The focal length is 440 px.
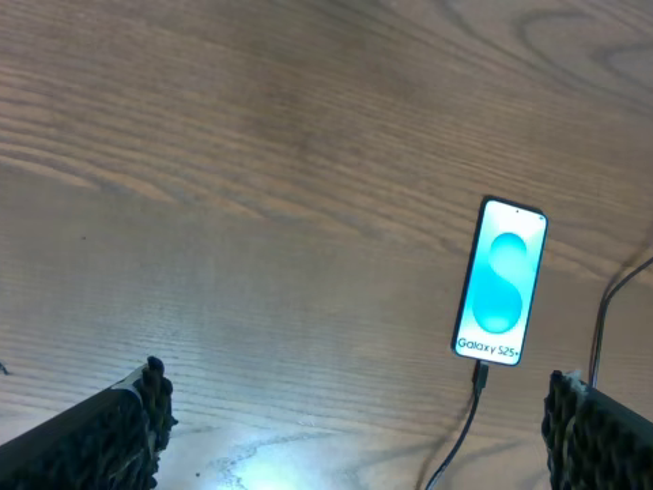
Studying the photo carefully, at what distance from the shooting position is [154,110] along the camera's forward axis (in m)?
0.378

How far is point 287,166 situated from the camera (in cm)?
39.8

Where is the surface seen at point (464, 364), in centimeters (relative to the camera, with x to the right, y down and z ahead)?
(13.6, 11.8, 42.6)

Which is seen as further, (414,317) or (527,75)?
(527,75)

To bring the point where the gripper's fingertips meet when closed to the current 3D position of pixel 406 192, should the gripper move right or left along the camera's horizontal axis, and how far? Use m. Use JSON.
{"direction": "right", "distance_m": 0.070}

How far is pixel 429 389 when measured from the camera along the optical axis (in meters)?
0.418

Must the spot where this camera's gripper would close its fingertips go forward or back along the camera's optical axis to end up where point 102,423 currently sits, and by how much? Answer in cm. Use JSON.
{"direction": "back", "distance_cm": 1.7}

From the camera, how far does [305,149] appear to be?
0.401 m

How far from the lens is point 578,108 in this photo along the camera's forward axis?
18.06 inches

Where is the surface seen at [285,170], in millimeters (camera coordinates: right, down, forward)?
(-36, -66, 397)

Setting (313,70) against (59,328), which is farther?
(313,70)

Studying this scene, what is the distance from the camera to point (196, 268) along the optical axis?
1.252 feet

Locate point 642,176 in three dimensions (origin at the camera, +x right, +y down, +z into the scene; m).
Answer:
(0.361, -0.078, 0.474)

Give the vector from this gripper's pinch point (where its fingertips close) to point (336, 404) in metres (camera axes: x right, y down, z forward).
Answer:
(0.003, 0.111, 0.307)

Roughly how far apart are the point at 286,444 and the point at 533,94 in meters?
0.423

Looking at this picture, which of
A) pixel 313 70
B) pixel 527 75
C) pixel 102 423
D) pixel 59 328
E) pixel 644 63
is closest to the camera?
pixel 102 423

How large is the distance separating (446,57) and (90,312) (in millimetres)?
394

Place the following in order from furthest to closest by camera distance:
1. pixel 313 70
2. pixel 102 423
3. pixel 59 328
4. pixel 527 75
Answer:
1. pixel 527 75
2. pixel 313 70
3. pixel 59 328
4. pixel 102 423

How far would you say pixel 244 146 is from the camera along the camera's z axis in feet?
1.282

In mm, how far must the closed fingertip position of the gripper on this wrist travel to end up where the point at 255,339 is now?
306

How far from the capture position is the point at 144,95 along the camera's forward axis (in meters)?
0.376

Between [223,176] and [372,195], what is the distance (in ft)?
0.437

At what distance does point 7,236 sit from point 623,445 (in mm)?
412

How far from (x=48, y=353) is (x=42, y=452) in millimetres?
348

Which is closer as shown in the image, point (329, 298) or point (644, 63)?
point (329, 298)

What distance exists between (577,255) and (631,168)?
12.5cm

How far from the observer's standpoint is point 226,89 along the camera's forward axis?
38.9 cm
